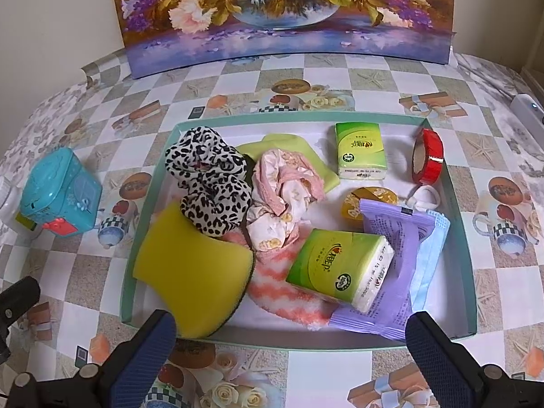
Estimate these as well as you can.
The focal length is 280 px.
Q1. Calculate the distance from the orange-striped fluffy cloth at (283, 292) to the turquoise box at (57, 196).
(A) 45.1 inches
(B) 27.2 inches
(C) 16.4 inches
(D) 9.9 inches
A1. D

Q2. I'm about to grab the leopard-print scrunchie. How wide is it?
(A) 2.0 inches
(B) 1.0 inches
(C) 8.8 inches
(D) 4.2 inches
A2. A

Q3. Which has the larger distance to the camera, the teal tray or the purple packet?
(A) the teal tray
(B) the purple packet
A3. A

